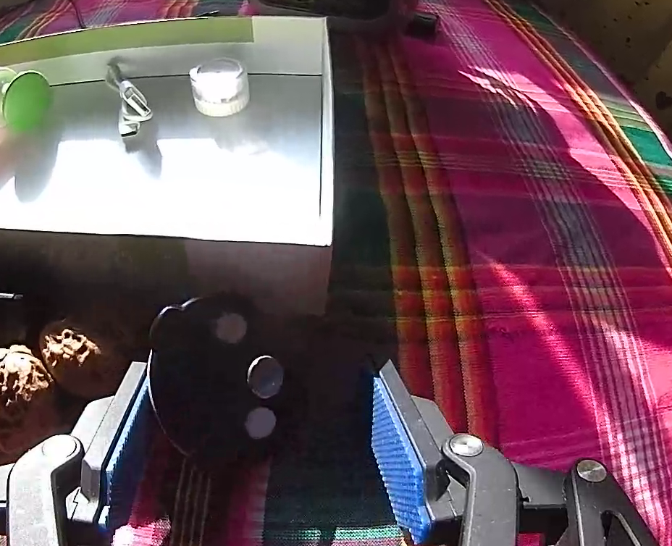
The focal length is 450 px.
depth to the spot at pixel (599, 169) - 8 inches
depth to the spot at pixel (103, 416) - 3 inches
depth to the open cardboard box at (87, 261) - 4 inches
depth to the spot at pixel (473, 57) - 10 inches
